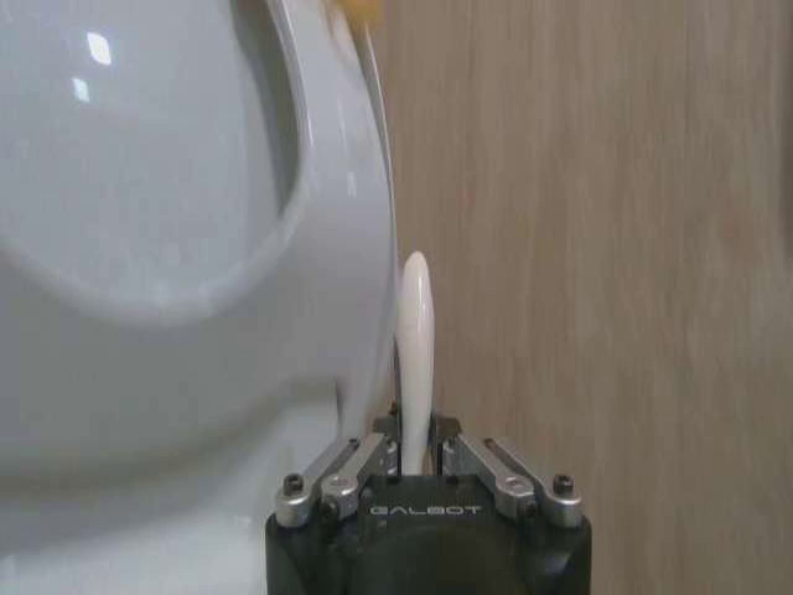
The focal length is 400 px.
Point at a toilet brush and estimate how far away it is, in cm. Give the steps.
Pixel: (414, 360)
Opposite edges: (398, 363), (434, 363)
Span in the image = 434 - 398 = 36 px
Physical span ≈ 1.9 cm
Depth = focal length · physical span / span in the image = 400 · 1.9 / 36 = 21.1 cm
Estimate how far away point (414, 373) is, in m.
0.205
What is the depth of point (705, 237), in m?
0.418
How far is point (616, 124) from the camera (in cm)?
48.6
